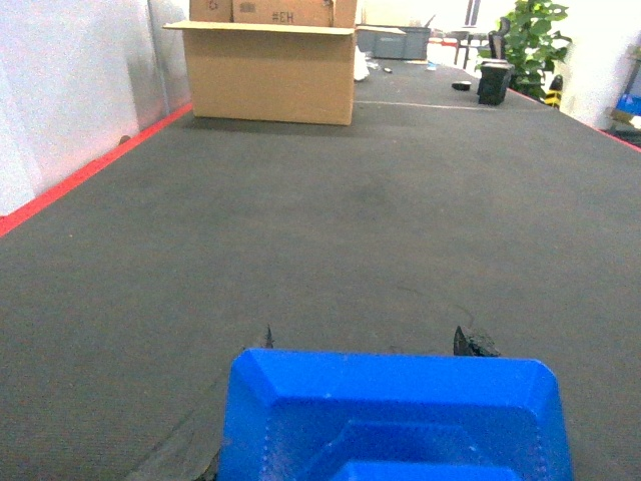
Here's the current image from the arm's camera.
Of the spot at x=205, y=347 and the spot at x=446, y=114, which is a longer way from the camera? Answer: The spot at x=446, y=114.
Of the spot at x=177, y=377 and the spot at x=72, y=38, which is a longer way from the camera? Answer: The spot at x=72, y=38.
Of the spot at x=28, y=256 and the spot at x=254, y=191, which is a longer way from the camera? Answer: The spot at x=254, y=191.
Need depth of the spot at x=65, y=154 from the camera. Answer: 30.5in.
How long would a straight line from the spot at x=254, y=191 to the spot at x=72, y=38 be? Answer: 18.7in.
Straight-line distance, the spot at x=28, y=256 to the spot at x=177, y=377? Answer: 12.8in.
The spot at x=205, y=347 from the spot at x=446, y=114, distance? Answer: 48.0in.
